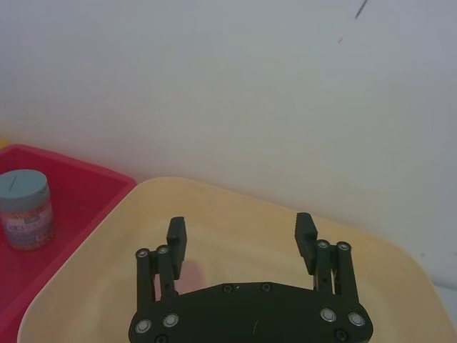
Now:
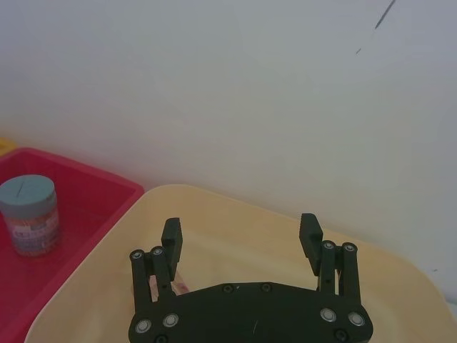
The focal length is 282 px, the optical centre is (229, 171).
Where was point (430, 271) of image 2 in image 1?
[419, 257]
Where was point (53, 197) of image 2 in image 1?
[46, 191]
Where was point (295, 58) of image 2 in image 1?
[280, 49]
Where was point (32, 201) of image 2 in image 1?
[25, 194]
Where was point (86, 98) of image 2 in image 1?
[76, 94]
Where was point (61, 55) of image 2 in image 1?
[50, 51]
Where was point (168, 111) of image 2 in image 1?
[159, 105]
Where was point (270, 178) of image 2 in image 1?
[261, 168]
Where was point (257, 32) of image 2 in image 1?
[242, 23]
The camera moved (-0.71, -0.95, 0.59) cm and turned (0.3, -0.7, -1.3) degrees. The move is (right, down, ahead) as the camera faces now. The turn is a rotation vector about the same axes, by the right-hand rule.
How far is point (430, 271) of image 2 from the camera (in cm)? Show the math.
Match in image 1: (419, 257)
Lens distortion: small
Without the rotation = (419, 257) rotated by (-0.3, 0.7, 1.3) degrees = (422, 264)
Parallax in x = 422 - 430 = -8 px, too small to triangulate
Depth by eye ~ 38.7 cm
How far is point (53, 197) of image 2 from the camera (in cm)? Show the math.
Match in image 1: (46, 191)
Lens distortion: small
Without the rotation = (46, 191) rotated by (-0.3, 0.7, 1.3) degrees = (50, 188)
Parallax in y = 188 - 197 = -9 px, too small to triangulate
Depth by eye ~ 28.3 cm
